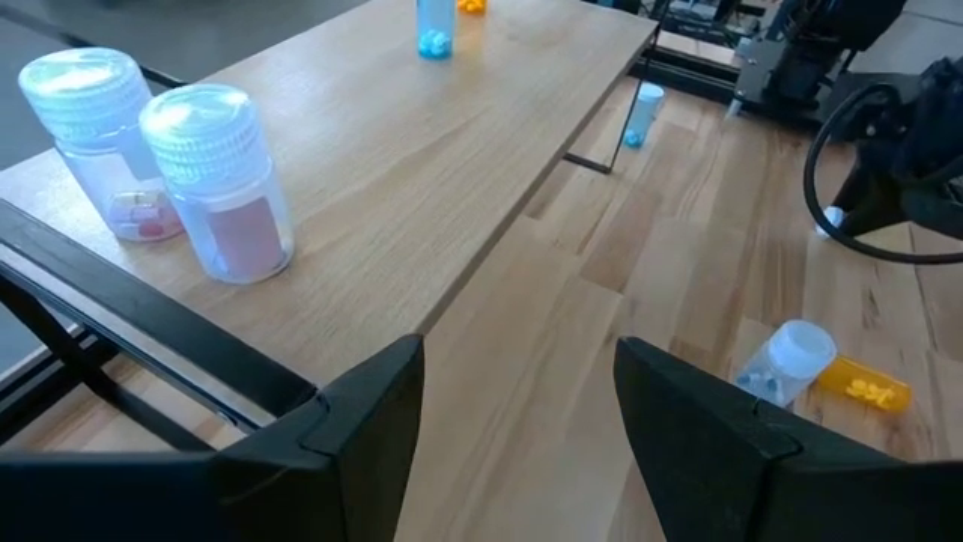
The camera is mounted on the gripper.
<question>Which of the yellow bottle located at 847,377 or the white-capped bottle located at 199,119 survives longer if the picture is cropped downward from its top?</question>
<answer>the yellow bottle</answer>
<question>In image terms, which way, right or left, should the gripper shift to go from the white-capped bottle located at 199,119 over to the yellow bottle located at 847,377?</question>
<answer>right</answer>
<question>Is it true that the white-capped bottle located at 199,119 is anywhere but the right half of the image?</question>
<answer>yes</answer>
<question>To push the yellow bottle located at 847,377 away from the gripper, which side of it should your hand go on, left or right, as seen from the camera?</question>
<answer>left</answer>
